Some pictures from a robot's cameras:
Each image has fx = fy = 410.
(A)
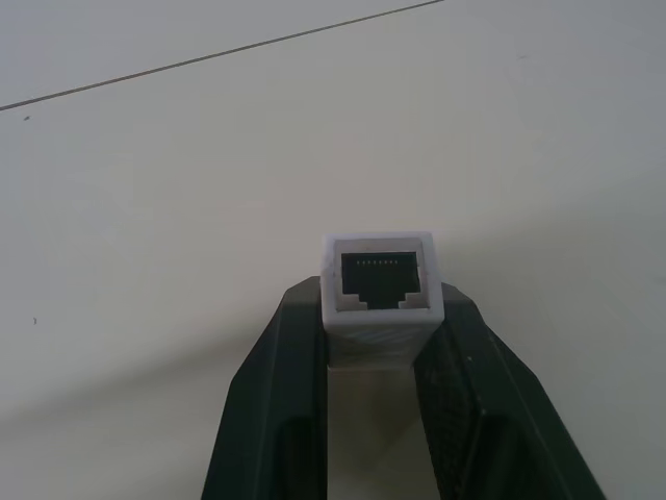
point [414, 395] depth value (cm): 8.4
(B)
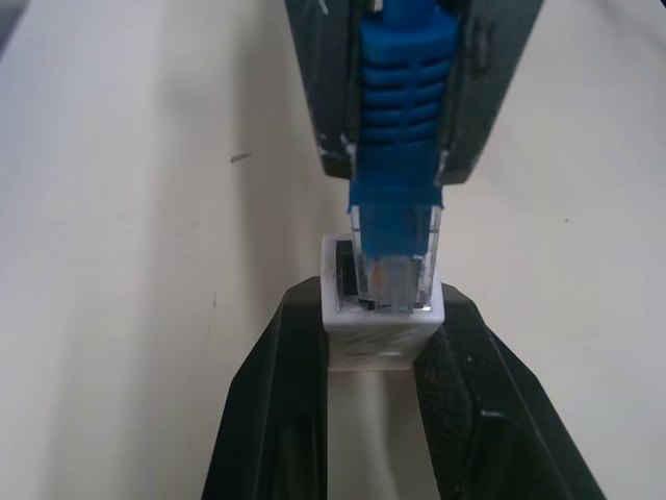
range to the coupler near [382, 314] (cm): 6.9
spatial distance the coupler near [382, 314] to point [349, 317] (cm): 0.6
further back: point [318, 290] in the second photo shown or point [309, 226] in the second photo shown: point [309, 226] in the second photo shown
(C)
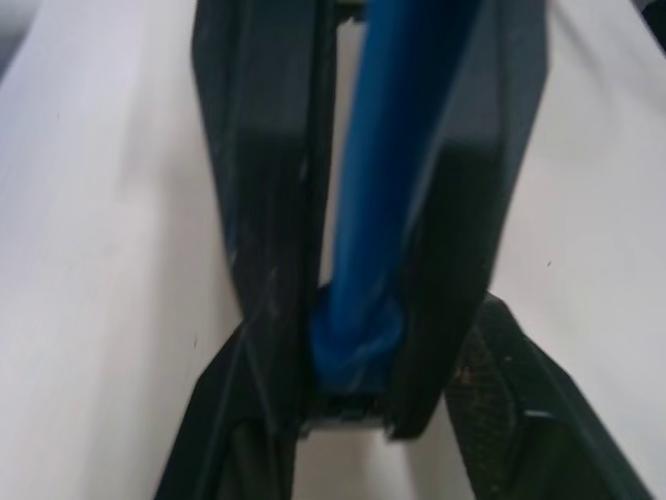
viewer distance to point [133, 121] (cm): 15.1
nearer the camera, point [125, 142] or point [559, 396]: point [559, 396]
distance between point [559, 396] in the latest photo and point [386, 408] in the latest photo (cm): 2.6
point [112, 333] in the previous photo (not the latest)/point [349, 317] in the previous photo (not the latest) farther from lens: point [112, 333] in the previous photo (not the latest)
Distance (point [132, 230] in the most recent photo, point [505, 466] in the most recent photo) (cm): 11.8
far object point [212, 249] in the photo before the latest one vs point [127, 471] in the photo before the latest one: point [212, 249] in the photo before the latest one
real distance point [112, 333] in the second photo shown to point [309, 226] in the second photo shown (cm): 6.0
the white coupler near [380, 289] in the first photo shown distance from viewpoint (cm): 7.2
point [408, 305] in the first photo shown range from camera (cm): 7.1
